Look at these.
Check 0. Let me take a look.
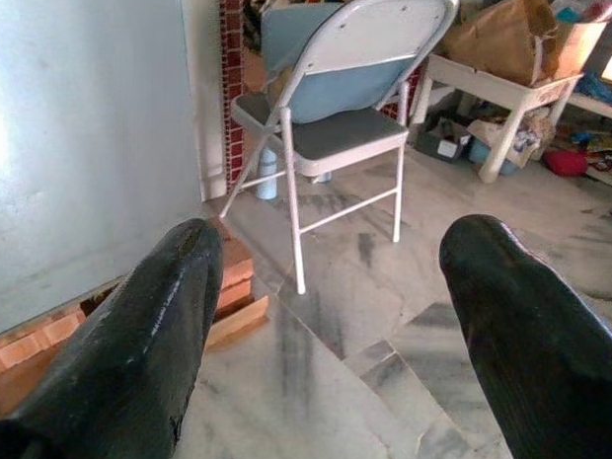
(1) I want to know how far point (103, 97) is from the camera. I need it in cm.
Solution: 62
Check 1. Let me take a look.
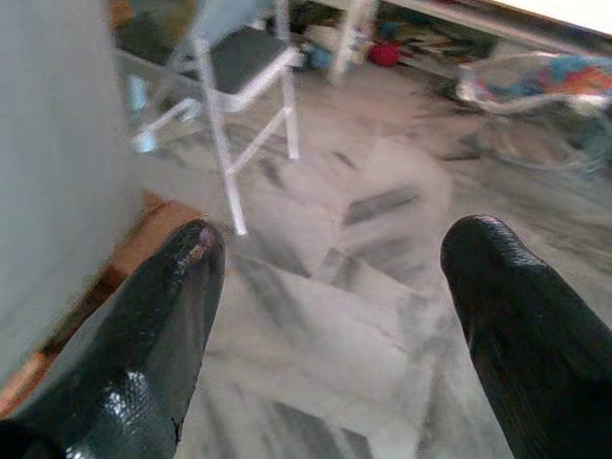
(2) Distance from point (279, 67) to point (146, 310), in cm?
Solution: 106
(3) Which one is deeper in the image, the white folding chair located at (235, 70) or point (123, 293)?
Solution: white folding chair located at (235, 70)
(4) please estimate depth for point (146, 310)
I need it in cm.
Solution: 6
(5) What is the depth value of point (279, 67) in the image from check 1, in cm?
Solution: 103
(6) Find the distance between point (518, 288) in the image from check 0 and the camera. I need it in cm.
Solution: 7
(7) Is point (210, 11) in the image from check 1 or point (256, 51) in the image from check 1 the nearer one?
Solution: point (210, 11) in the image from check 1
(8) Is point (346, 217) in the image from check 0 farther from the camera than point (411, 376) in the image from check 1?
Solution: yep
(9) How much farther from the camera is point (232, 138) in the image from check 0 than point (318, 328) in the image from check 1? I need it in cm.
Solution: 35
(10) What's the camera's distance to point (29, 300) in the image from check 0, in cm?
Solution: 70
